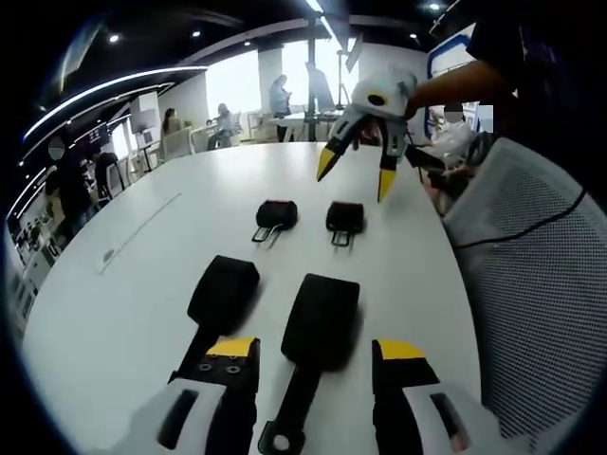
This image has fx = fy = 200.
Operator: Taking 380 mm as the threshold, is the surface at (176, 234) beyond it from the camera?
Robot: no
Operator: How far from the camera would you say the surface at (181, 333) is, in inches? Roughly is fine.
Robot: 6 in
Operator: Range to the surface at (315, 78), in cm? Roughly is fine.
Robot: 85 cm
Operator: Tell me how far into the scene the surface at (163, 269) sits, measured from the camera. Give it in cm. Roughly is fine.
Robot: 22 cm
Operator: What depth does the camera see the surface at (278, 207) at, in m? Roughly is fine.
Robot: 0.27 m
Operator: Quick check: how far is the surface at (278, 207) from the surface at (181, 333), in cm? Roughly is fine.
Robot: 20 cm
